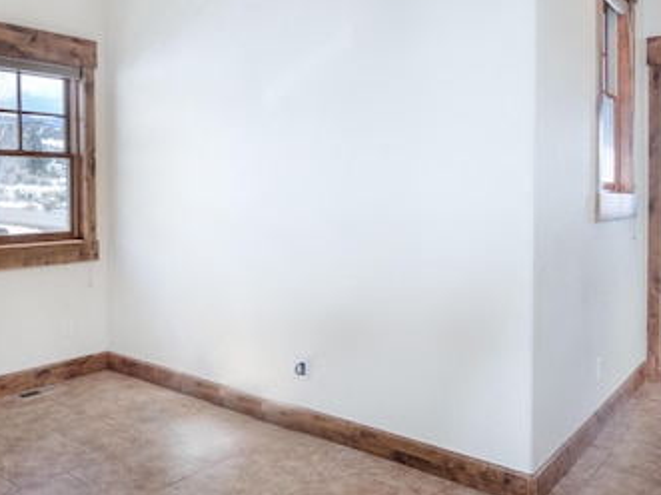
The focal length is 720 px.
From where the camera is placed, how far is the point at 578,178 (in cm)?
373

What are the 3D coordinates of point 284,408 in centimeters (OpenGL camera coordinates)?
(-27, -92, -403)

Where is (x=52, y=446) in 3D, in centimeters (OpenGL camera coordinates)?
(-147, -105, -360)

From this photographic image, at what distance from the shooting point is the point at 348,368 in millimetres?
3766

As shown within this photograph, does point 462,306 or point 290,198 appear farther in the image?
point 290,198

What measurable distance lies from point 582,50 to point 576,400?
1735 mm

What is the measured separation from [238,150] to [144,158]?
96 cm

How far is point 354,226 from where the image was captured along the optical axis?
3.72m

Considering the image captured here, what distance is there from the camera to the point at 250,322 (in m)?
4.25

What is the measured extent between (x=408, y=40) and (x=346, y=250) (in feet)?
3.46

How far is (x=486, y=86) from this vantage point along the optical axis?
3262 millimetres

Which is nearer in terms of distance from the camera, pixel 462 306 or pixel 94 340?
pixel 462 306

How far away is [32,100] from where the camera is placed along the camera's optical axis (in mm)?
4716

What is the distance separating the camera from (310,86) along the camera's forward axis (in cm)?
388

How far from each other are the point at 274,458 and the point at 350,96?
6.11ft

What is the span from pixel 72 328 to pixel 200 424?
1481 millimetres

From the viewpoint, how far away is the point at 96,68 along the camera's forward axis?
16.6 ft

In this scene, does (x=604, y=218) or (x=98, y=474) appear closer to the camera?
(x=98, y=474)

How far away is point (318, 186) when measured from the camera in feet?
12.7

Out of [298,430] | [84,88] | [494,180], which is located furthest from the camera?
[84,88]

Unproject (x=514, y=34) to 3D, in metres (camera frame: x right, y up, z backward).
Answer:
(0.76, 0.89, -3.19)

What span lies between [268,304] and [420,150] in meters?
1.30

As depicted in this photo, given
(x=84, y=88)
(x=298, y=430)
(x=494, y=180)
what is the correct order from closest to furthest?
1. (x=494, y=180)
2. (x=298, y=430)
3. (x=84, y=88)
